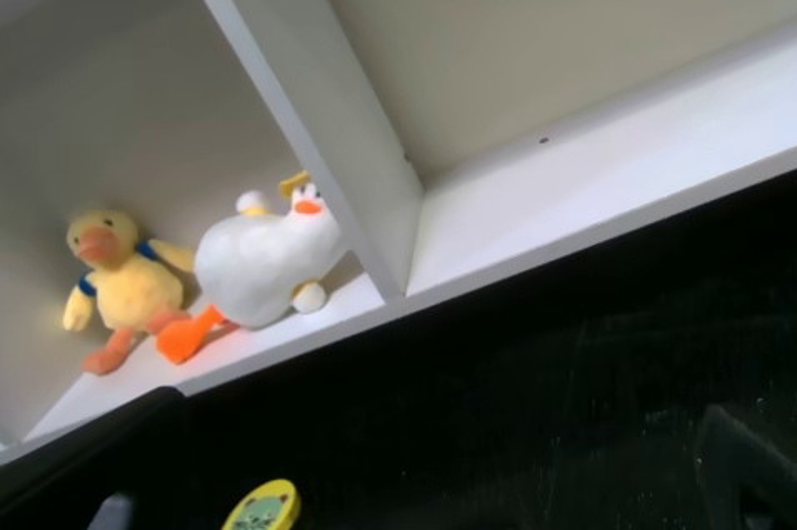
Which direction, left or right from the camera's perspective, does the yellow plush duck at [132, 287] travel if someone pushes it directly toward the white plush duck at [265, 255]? right
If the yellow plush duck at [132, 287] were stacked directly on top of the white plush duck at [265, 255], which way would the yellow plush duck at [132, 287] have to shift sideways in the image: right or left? right
